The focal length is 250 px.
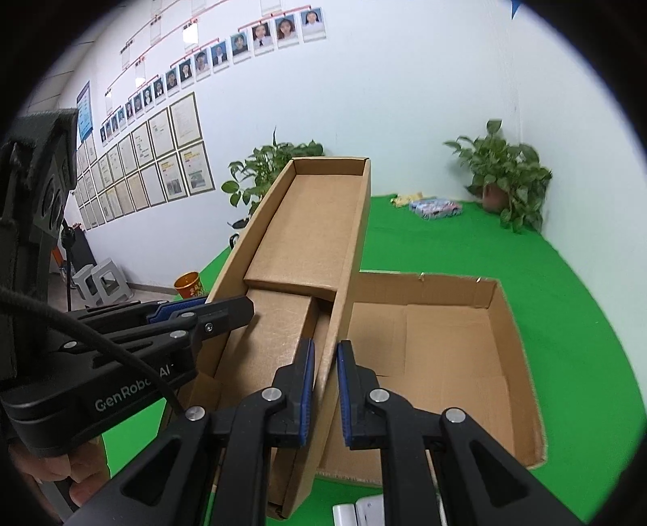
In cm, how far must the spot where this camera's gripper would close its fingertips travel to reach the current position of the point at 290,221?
11.8

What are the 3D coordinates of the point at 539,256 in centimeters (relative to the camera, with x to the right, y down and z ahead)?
(66.9, -5.9, 56.7)

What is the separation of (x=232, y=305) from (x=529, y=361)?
464 millimetres

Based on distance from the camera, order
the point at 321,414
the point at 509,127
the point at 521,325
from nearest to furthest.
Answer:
the point at 321,414 → the point at 521,325 → the point at 509,127

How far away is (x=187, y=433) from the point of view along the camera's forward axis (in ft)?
0.177

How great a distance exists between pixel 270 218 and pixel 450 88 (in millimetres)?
1154

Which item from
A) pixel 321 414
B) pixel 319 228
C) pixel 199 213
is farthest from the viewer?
pixel 199 213

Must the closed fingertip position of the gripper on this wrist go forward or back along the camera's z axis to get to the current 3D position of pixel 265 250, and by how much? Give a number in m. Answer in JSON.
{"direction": "forward", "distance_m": 0.063}

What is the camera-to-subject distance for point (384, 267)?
633mm

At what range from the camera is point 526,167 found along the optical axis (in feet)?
2.105

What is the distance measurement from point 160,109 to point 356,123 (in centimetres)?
124.2

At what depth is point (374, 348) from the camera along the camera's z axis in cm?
40.3

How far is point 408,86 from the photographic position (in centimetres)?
83.5

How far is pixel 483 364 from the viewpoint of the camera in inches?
12.78

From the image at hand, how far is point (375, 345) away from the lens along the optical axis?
0.406 metres

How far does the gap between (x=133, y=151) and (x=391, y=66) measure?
5.797 ft

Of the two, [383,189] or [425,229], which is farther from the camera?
[383,189]

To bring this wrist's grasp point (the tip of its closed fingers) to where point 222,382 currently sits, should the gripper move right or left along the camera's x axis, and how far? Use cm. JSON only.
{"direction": "left", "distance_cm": 6.8}

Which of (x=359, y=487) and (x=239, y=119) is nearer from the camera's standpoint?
(x=359, y=487)

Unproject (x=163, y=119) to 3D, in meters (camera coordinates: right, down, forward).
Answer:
(-1.024, -0.984, 1.101)

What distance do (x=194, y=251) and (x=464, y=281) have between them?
1.706 metres

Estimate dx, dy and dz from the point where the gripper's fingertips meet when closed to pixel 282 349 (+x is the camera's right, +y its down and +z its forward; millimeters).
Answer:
(-28, 10, 21)

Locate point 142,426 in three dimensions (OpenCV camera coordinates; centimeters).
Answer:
(-33.0, 27.2, 29.5)

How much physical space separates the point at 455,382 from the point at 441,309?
0.549 feet

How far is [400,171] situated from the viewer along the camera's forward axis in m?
1.071

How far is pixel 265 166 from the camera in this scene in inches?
38.78
